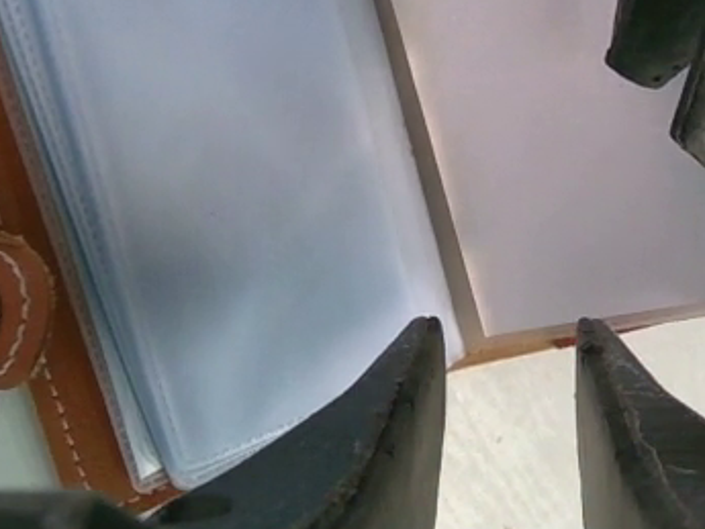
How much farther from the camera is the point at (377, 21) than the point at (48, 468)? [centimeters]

2.6 centimeters

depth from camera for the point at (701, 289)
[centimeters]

15.8 centimeters

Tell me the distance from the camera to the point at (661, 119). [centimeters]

15.8 centimeters

